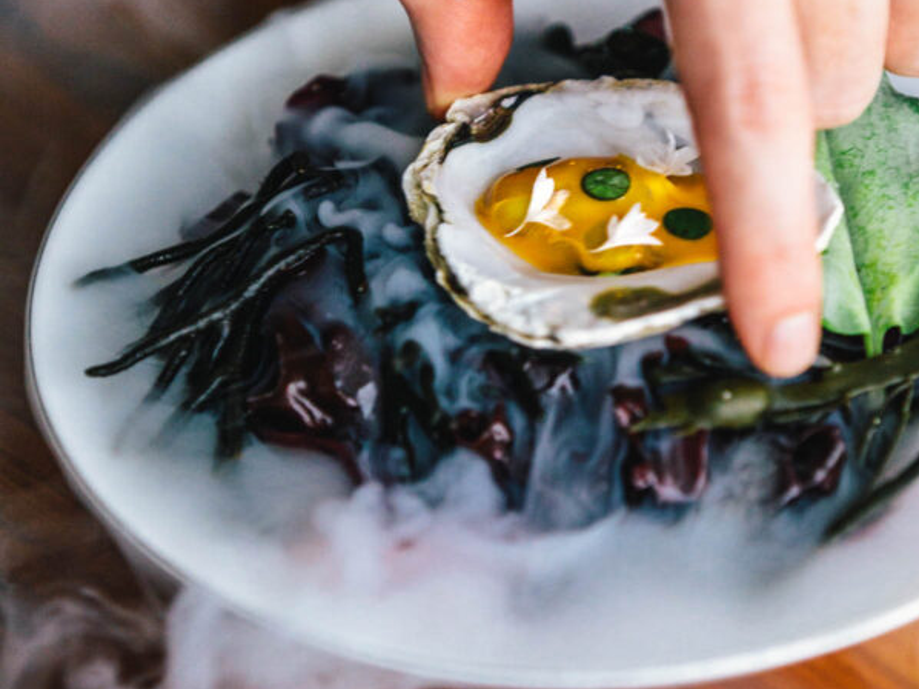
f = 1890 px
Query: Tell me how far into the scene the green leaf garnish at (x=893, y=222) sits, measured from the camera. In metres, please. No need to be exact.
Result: approx. 0.40 metres
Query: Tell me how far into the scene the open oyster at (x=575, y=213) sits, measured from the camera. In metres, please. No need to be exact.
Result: approx. 0.41 metres
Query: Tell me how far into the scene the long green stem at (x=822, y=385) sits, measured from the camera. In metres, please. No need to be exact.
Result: approx. 0.37 metres
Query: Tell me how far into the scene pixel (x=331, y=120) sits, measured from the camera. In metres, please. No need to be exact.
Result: approx. 0.46 metres
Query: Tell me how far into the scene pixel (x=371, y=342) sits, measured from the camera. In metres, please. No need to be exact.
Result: approx. 0.39 metres
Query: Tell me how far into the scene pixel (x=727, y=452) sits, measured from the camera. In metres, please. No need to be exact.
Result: approx. 0.37 metres
